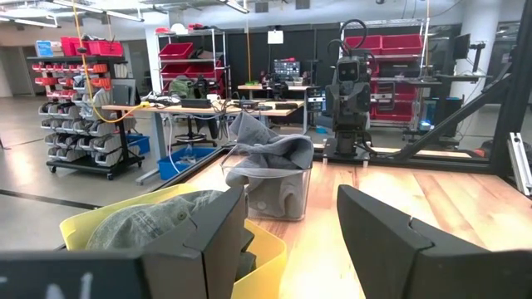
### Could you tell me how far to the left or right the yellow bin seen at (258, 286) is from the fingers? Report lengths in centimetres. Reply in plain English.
Lining my fingers up with the yellow bin seen at (258, 286) takes a sideways move of 2.1 centimetres left.

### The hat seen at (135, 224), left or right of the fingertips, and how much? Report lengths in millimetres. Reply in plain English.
To be in line with the hat seen at (135, 224), the fingertips should slide 156 millimetres left.

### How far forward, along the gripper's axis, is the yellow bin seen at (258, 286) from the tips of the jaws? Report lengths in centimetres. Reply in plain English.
Only counting the approach direction, the yellow bin seen at (258, 286) is forward of the fingertip plane by 11.4 centimetres.

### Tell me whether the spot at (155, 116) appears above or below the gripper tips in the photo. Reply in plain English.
The spot at (155, 116) appears above the gripper tips in the photo.

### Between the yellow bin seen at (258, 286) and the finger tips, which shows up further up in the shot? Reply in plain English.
In the shot, the finger tips appear further up.

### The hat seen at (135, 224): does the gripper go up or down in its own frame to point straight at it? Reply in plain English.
For pointing at the hat seen at (135, 224), the required vertical shift in the gripper frame is down.

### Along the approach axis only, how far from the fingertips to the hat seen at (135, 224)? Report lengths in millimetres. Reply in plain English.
The forward distance from the fingertips along the tool axis to the hat seen at (135, 224) is 152 millimetres.

